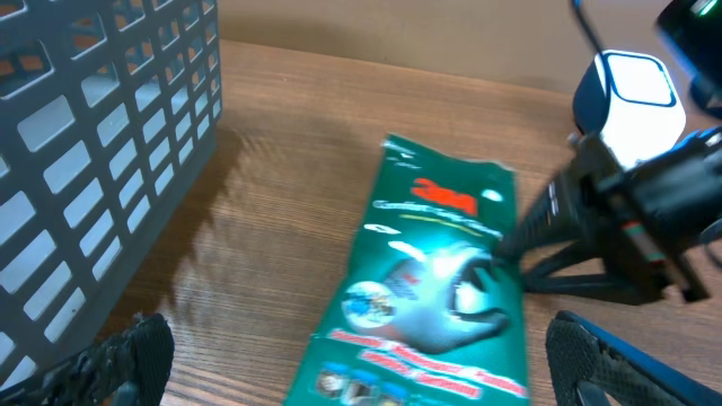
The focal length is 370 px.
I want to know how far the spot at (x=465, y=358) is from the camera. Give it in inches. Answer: About 9.5 in.
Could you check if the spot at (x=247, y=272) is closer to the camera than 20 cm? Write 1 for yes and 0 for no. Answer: 0
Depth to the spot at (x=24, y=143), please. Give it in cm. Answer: About 13.8 cm.
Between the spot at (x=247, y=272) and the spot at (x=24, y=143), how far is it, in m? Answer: About 0.162 m.
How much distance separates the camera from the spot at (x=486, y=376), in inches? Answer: About 9.2 in.
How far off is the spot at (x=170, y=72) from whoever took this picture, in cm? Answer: About 25.3 cm.
